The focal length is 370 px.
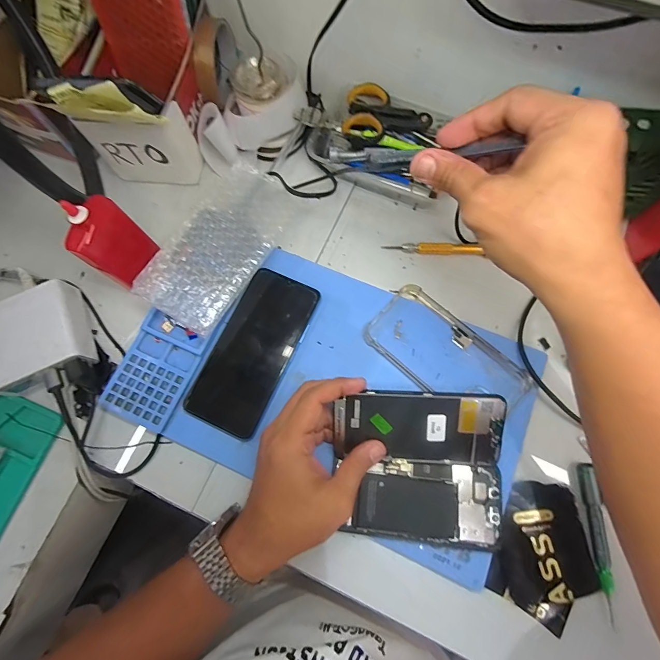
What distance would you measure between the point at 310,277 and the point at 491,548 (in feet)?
0.970

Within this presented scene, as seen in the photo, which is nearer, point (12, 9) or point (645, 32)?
point (645, 32)

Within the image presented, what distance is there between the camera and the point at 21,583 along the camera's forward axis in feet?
1.096

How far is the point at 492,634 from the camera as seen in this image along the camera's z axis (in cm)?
30.8

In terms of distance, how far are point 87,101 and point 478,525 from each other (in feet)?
1.590

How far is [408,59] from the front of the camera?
0.378m

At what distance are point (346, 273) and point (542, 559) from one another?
0.320 m

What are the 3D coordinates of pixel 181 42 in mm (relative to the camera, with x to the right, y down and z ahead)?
(-151, -293, 374)

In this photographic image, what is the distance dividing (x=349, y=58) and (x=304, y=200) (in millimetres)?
154

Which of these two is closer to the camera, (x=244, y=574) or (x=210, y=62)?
(x=244, y=574)

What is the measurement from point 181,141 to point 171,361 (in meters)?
0.237

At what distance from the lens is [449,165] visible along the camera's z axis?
0.762ft

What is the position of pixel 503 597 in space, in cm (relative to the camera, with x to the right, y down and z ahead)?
(14.7, 22.6, 31.1)

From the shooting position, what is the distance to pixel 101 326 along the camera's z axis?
398mm

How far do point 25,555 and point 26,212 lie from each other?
36.8 cm

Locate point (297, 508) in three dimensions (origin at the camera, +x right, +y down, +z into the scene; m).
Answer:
(-0.024, 0.132, 0.272)

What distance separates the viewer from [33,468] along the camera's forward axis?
357 millimetres

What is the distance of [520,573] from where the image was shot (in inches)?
12.38

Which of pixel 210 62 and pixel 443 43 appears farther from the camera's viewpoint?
pixel 210 62

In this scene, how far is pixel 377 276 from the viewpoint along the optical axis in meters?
0.399

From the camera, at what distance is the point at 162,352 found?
0.365 m
